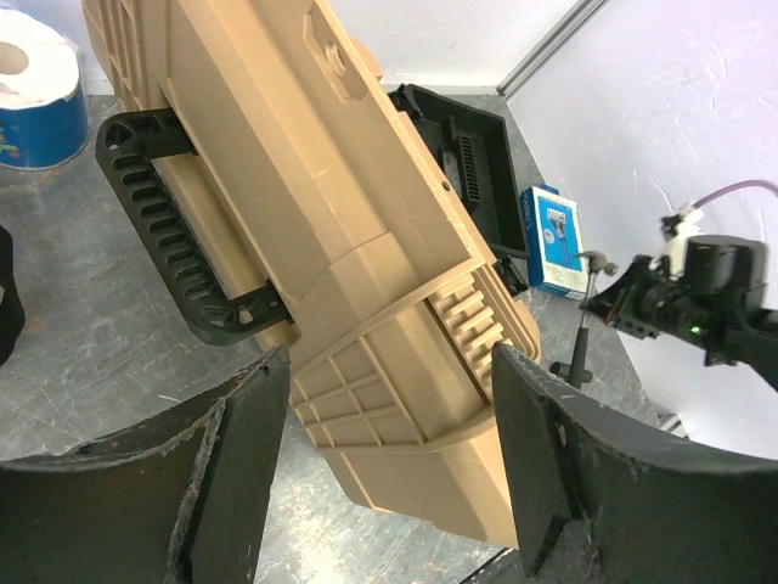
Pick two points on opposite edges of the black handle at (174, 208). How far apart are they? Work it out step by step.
True size ≈ 14.1 cm
Edge pixels: (120, 113), (248, 336)
Apparent size = √((248 - 120)² + (336 - 113)²) = 257 px
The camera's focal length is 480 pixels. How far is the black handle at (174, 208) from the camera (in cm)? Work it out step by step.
Distance from the camera = focal length · true size / apparent size = 480 · 14.1 / 257 = 26.3 cm
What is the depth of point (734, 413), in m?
0.805
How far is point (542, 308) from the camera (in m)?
0.813
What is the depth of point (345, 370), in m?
0.230
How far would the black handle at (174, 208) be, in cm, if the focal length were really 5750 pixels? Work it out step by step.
Distance from the camera = focal length · true size / apparent size = 5750 · 14.1 / 257 = 315.5 cm
